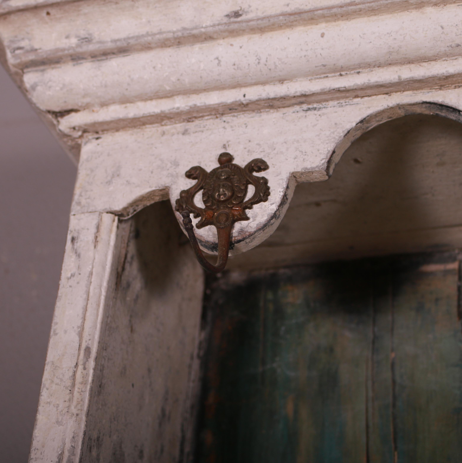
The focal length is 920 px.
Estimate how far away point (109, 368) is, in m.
0.655
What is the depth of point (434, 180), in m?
0.740
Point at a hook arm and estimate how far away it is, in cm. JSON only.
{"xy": [221, 245], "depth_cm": 61.1}
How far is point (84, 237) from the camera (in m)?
0.661
